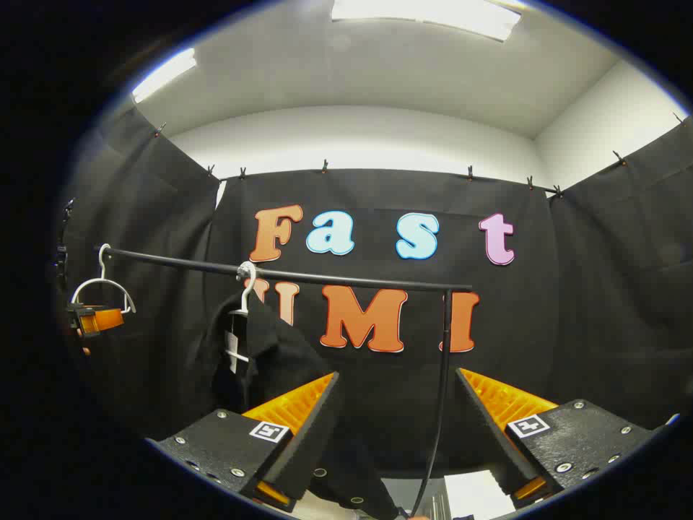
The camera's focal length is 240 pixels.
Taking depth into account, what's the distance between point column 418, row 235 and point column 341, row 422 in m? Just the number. 1.193
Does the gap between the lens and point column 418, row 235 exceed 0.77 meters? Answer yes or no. Yes.
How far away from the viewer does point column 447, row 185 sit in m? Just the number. 1.178
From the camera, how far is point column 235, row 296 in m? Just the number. 0.430
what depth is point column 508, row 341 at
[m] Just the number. 0.852
